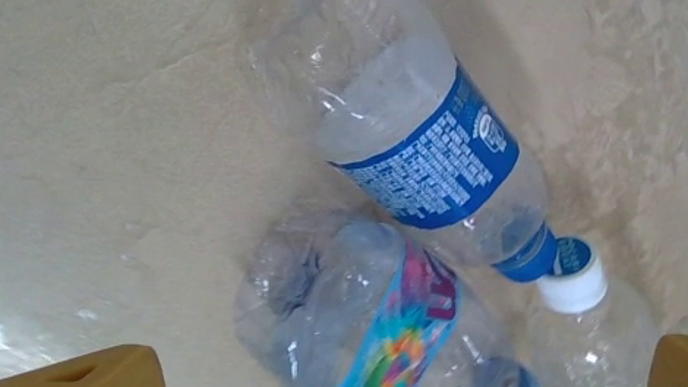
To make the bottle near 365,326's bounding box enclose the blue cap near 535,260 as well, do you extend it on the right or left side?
right
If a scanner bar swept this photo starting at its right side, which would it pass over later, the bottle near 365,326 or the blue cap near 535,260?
the bottle
